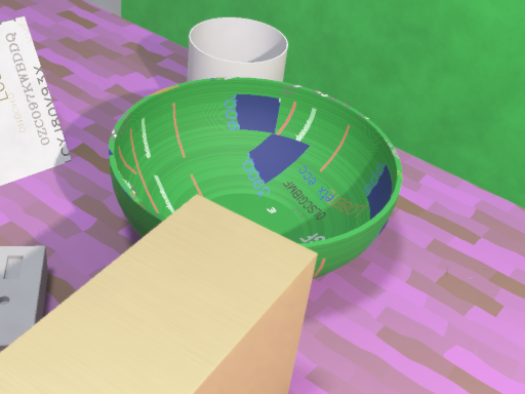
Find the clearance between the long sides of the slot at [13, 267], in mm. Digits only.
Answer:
10
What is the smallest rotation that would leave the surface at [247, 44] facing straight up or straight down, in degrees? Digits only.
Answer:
90
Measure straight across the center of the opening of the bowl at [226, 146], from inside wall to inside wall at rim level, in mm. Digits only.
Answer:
210
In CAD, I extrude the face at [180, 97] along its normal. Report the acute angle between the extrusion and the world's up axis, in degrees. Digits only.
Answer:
86
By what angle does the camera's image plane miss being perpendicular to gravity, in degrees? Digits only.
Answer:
52
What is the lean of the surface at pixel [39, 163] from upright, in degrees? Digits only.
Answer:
31
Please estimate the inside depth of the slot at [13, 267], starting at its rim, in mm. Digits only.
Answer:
3
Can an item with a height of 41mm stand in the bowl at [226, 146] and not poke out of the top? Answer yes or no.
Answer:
yes
